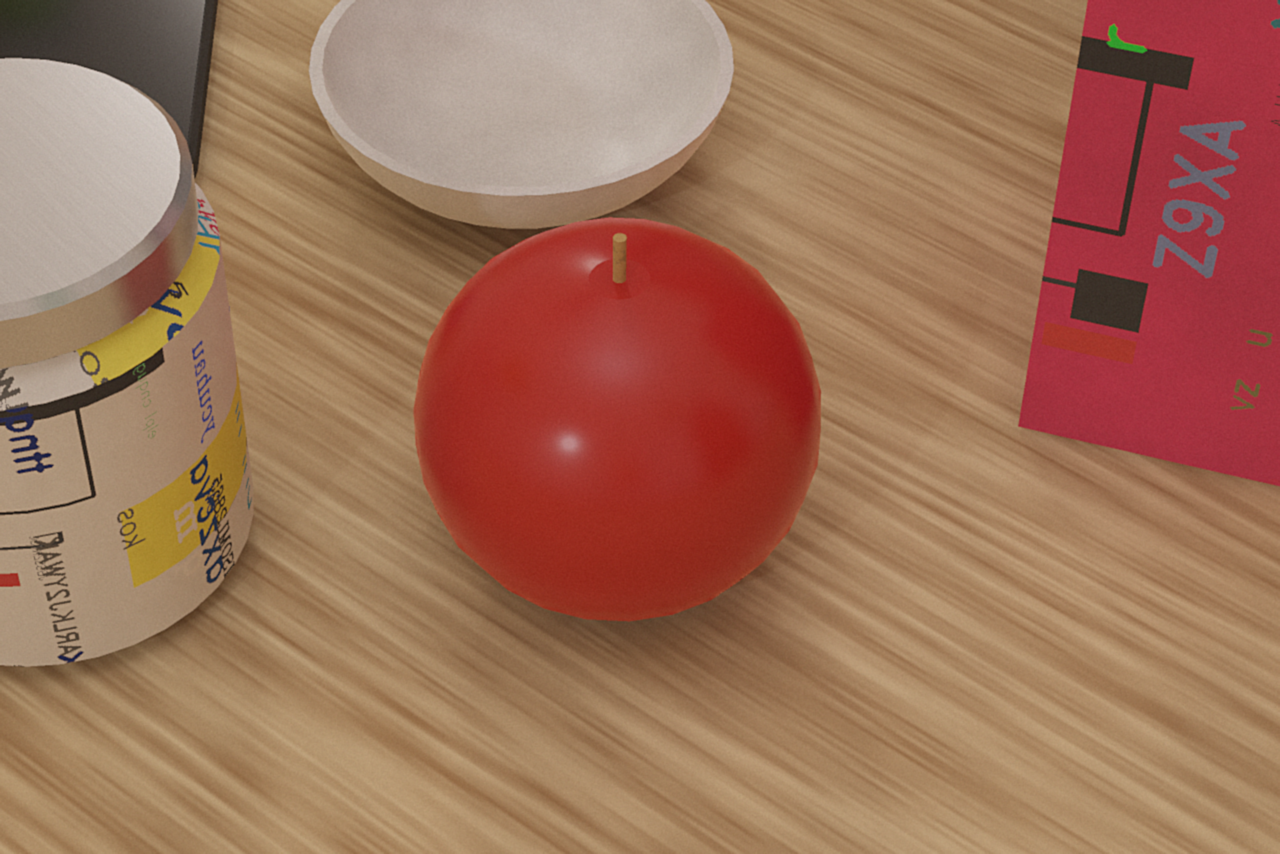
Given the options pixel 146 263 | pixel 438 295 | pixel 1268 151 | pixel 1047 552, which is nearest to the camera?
pixel 146 263

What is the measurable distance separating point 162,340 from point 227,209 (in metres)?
0.149

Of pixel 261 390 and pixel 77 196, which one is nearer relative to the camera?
pixel 77 196

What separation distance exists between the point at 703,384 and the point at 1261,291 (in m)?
0.122

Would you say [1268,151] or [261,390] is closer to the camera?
[1268,151]

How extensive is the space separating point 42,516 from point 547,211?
150 mm

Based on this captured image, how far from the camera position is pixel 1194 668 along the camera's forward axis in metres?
0.521

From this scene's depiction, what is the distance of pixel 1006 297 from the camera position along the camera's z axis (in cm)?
59.8

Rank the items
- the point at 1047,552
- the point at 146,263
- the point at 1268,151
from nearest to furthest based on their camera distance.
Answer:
the point at 146,263 → the point at 1268,151 → the point at 1047,552

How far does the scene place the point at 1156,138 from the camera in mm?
504

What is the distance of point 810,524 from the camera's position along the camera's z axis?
0.547 meters

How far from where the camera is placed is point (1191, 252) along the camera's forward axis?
0.520 meters

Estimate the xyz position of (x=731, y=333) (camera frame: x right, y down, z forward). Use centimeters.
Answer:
(1.7, -1.8, 48.8)

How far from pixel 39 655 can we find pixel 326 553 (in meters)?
0.064

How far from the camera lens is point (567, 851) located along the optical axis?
0.487 meters

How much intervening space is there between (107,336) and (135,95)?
0.053 meters

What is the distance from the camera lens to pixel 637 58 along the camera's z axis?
641 mm

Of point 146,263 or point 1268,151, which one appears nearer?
point 146,263

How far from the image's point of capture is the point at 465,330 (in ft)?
1.622

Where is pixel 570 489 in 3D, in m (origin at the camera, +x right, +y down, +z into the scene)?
(-0.013, 0.012, 0.479)

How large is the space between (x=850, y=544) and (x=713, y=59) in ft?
0.450

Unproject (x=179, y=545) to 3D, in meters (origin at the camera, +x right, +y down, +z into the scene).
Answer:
(-0.089, 0.023, 0.506)

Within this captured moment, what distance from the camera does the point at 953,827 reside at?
0.492 m
